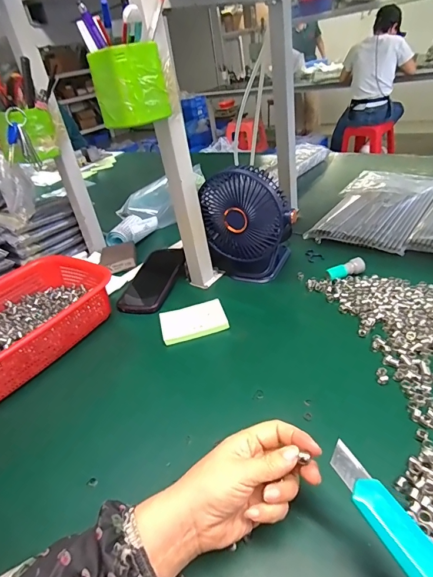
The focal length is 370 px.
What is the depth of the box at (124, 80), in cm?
46.0
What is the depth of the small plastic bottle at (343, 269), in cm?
59.7
